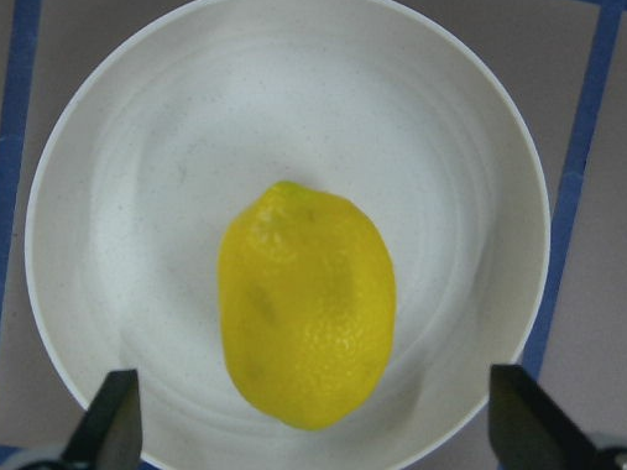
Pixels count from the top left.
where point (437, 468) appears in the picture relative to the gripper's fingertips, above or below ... below
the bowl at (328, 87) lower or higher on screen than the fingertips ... higher
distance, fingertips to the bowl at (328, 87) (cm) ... 11.6
